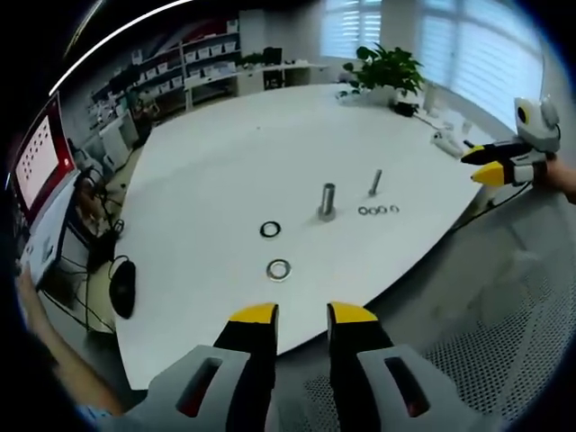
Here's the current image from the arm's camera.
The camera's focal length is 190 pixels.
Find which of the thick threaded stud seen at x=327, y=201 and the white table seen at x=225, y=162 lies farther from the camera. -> white table
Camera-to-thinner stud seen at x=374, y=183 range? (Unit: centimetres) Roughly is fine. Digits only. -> 34
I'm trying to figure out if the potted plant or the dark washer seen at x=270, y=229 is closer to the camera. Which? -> dark washer
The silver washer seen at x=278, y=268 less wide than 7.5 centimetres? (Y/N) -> Y
